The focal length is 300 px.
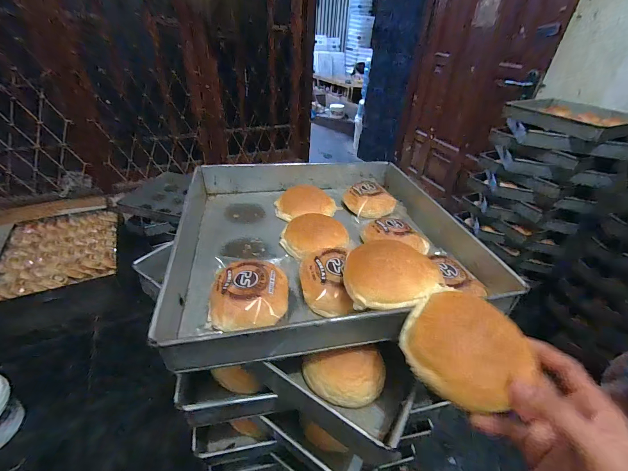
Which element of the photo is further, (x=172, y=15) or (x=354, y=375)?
(x=172, y=15)

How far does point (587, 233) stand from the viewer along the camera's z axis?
1.299 m

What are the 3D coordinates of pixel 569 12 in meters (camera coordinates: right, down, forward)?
(1.214, -1.062, 1.407)

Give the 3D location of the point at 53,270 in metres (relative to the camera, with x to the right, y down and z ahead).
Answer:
(-1.165, 0.158, 1.322)

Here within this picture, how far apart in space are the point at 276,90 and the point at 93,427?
6.274 ft

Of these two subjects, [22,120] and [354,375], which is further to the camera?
[22,120]

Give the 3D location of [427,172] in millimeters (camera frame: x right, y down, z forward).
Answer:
(900, -499, 2338)

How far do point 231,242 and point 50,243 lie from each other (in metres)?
1.500

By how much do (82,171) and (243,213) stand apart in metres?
1.586

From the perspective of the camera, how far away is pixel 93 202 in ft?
5.557

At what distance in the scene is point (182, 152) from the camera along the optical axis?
182.3 centimetres

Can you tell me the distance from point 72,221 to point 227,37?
52.11 inches

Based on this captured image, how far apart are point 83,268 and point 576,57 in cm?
267.0

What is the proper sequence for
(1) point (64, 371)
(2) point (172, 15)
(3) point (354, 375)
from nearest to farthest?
(3) point (354, 375)
(1) point (64, 371)
(2) point (172, 15)

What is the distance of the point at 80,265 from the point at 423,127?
2418mm

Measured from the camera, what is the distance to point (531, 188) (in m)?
1.370

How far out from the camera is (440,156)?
7.304 feet

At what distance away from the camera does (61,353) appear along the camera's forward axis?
115.4 cm

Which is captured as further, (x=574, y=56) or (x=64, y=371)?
(x=574, y=56)

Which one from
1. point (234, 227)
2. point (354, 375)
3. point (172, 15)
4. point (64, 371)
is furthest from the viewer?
point (172, 15)

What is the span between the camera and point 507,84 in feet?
5.670

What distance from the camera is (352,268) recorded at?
13.33 inches

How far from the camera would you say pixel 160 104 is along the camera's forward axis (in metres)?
1.667
